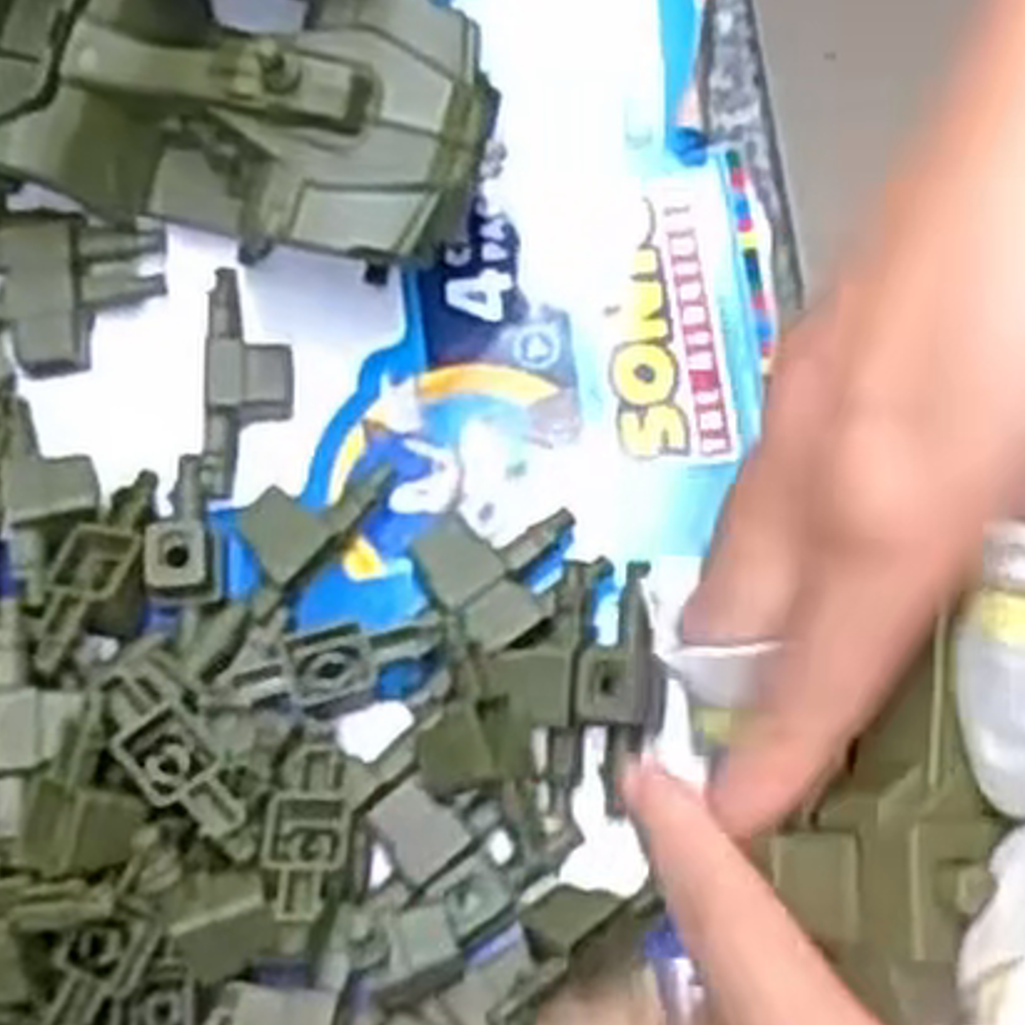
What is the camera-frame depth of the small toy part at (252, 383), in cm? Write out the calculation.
Edge pixels: (231, 268), (222, 499)
Actual size across the line of sight: about 6.6 cm
Size in the image = sqrt((231 - 222)^2 + (499 - 268)^2) = 231 px
Focal length: about 1920 px
Depth = focal length * actual size / size in the image = 1920 * 6.6 / 231 = 54.9 cm
